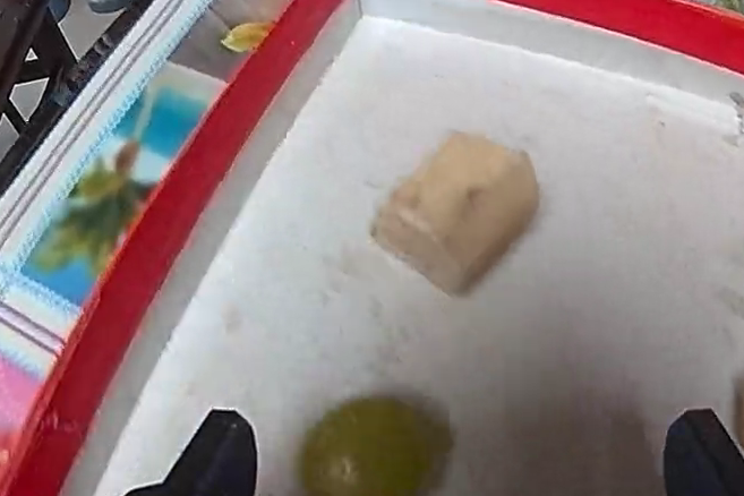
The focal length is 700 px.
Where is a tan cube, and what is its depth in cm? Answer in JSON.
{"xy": [464, 205], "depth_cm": 14.7}
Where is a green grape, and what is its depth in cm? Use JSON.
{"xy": [369, 455], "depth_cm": 13.4}
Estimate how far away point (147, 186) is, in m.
0.18
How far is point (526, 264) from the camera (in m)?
0.17
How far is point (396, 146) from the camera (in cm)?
19.0
